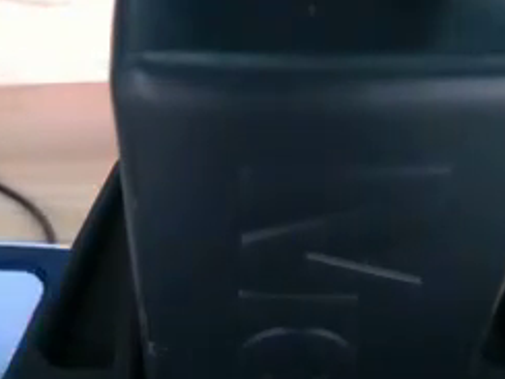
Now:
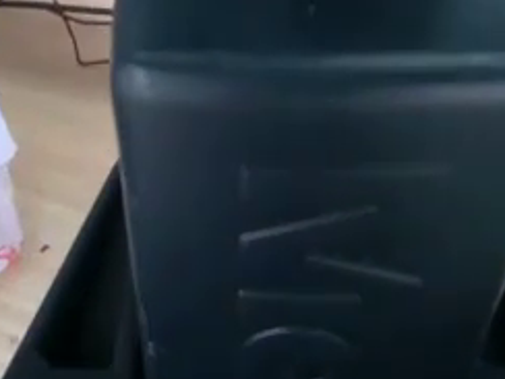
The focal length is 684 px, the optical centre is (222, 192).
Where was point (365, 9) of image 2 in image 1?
on the gripper
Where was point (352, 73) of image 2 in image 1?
on the gripper
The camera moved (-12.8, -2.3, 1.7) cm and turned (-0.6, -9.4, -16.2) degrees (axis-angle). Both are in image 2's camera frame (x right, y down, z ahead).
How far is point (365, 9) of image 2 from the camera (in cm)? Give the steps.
Same point in image 1: it moves with the camera, so can't triangulate
Depth by eye ~ 5.2 cm
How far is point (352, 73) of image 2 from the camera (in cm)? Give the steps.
Same point in image 1: it moves with the camera, so can't triangulate
Depth by eye ~ 4.8 cm
